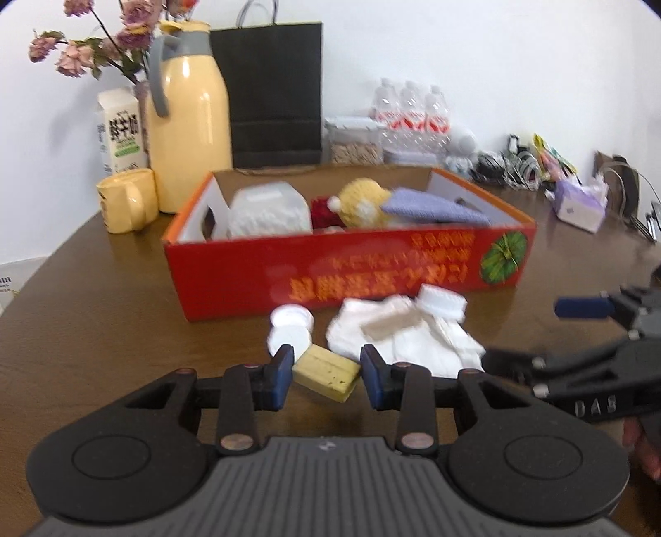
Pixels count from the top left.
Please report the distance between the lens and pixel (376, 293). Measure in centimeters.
About 24.7 cm.
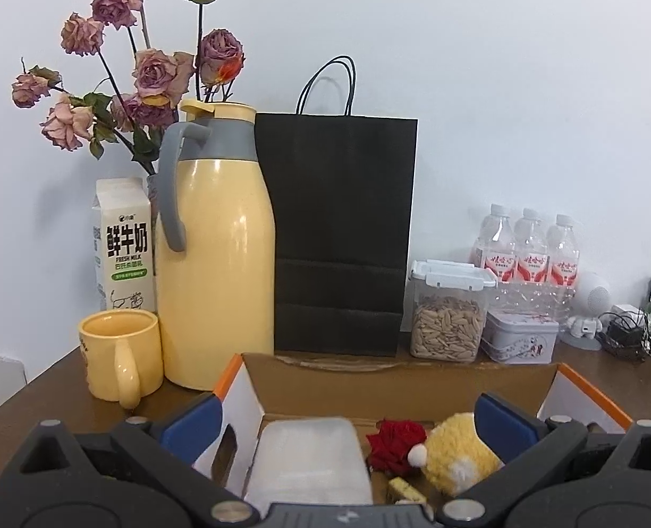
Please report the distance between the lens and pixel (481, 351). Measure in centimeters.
About 56.1 cm.
